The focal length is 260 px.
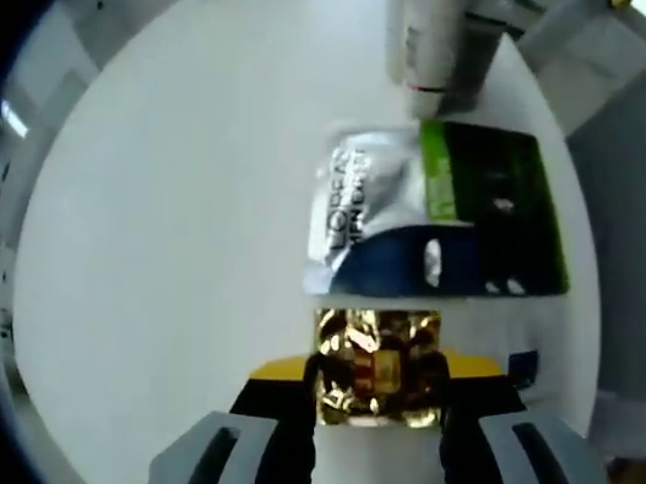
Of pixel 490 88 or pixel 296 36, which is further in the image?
pixel 296 36

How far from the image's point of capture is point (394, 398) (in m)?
0.108

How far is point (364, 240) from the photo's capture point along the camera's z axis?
13.7 cm

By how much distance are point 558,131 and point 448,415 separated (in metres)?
0.230

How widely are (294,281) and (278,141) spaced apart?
0.322 feet

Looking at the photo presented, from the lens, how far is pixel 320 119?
17.2 cm

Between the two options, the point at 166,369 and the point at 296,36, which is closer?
the point at 166,369

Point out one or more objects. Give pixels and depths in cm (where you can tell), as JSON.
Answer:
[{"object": "crinkled gold sachet", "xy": [375, 342], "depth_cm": 12.1}, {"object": "green-and-black sachet", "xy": [499, 207], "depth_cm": 12.6}, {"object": "silver-and-blue sachet", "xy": [362, 201], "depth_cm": 14.4}, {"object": "white table", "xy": [172, 213], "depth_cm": 17.3}, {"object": "white tube", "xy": [429, 17]}]

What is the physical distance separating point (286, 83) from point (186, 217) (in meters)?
0.135

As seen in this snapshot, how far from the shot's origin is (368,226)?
139 millimetres

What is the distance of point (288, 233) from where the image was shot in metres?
0.149

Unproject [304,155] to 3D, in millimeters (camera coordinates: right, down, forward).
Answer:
(-13, -56, 164)

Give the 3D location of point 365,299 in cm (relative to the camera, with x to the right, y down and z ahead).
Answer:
(2.1, 2.9, 12.9)

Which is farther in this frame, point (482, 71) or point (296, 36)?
point (296, 36)

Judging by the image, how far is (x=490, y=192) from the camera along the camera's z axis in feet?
0.426

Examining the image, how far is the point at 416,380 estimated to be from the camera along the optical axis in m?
0.108

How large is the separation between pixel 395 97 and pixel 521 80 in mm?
142

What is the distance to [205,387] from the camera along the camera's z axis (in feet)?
0.427
